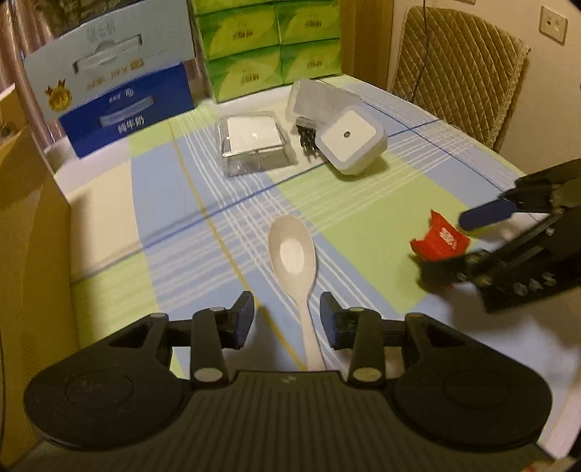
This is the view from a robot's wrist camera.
Input: How far back from the surface at (179, 268) is the surface at (101, 224) along the optical axis? Measure in centimeters.
Output: About 4 centimetres
Input: Please report the distance between the lens and the surface at (107, 243). Measure in centimeters.
Output: About 23 centimetres
Input: Which of the surface at (277, 199) or the surface at (481, 86) is the shorter distance from the camera?
Output: The surface at (277, 199)
Input: The spoon at (295, 251) is how far from the camera? Measure in centimeters.
Output: About 21 centimetres
Input: Can you measure the surface at (274, 296) to the spoon at (295, 251)? Measure in centimeters.
Output: About 4 centimetres
